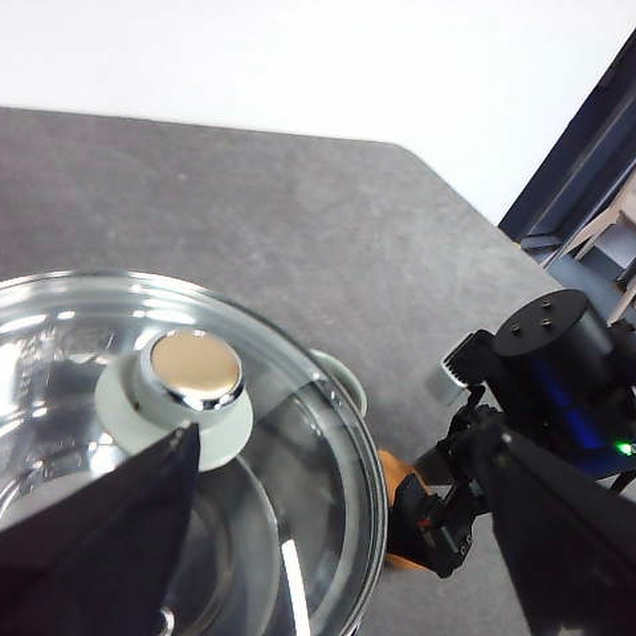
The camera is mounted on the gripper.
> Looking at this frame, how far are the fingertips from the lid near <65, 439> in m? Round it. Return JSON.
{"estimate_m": 0.26}
